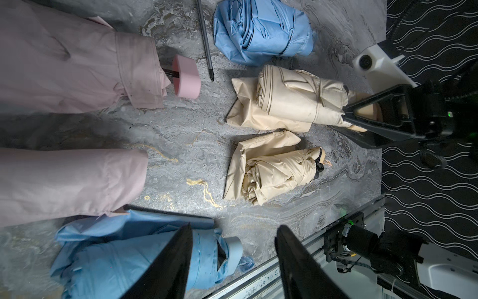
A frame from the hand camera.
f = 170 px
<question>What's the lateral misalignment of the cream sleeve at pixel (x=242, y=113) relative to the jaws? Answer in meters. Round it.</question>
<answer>Approximately 0.01 m to the right.</answer>
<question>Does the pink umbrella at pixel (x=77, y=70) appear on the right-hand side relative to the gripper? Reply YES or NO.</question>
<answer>NO</answer>
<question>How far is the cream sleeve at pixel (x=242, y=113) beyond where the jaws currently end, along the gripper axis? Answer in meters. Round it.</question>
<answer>Roughly 0.18 m.</answer>
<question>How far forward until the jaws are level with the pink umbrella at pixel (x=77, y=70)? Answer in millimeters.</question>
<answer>Something like 72 mm.</answer>
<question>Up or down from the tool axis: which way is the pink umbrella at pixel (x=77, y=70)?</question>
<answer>Shift up.</answer>
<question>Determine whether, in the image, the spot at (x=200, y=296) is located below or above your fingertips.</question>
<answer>In the image, the spot at (x=200, y=296) is below the fingertips.</answer>
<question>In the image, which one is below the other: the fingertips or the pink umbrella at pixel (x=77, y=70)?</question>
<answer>In the image, the fingertips are below the pink umbrella at pixel (x=77, y=70).</answer>
